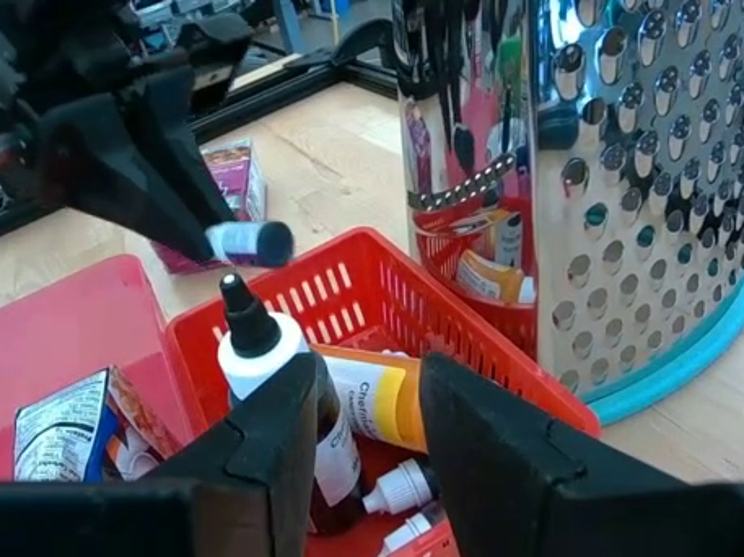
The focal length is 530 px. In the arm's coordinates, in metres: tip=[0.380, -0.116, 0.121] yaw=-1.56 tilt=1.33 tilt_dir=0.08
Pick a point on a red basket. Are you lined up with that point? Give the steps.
Red basket: pixel (368, 303)
Going straight down, the gripper lands at: (414, 534)
Error right in the picture ≈ -0.006 m
Error up in the picture ≈ 0.139 m
Picture right, in the arm's axes = (cos(yaw), sin(yaw)) = (cos(-1.56), sin(-1.56)) = (0.011, -1.000)
Picture up, in the arm's axes = (-sin(yaw), cos(yaw)) = (1.000, 0.011)
Move = error right × picture right + error up × picture up = -0.006 × (0.011, -1.000) + 0.139 × (1.000, 0.011) = (0.139, 0.008) m
Goal = tip + move = (0.380, -0.116) + (0.139, 0.008) = (0.519, -0.108) m
Length of the move = √(0.139² + 0.008²) = 0.139 m
Lined up (within 0.02 m)? 0.139 ≥ 0.02, so no
